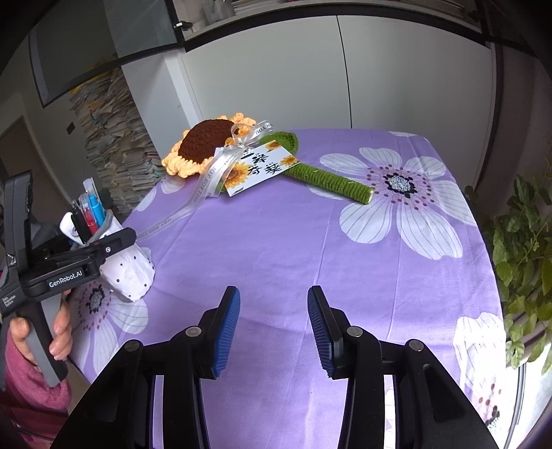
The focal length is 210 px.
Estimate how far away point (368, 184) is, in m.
0.271
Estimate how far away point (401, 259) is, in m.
0.184
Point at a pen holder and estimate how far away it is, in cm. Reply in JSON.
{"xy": [129, 271], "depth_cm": 19.7}
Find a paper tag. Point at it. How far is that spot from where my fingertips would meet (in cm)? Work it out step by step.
Where the fingertips would meet: at (276, 295), depth ≈ 12.9 cm
Paper tag: at (271, 159), depth ≈ 30.4 cm
Ahead = object depth - fingertip depth = 30.4 - 12.9 = 17.5 cm
Right of the fingertips ≈ -0.6 cm
Down from the fingertips ≈ -15.1 cm
Total distance = √(ahead² + right² + down²) = √(17.5² + (-0.6)² + (-15.1)²) = 23.1 cm
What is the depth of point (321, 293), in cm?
10.6
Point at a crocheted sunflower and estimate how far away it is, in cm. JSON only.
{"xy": [192, 153], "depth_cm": 35.3}
